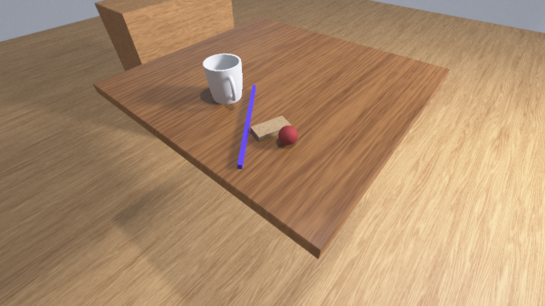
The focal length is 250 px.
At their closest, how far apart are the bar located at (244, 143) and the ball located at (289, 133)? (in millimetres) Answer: 65
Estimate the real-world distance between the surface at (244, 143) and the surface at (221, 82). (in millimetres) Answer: 167
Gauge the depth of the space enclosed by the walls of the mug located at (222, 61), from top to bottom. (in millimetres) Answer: 89
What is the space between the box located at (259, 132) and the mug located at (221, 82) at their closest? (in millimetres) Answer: 89
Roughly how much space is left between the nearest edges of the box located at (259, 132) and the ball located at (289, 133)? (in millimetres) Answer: 13
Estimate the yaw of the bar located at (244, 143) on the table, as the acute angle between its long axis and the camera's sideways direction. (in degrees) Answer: 87
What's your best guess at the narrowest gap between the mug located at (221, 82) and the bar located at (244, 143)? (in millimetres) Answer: 23
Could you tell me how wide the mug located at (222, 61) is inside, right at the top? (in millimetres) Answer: 78
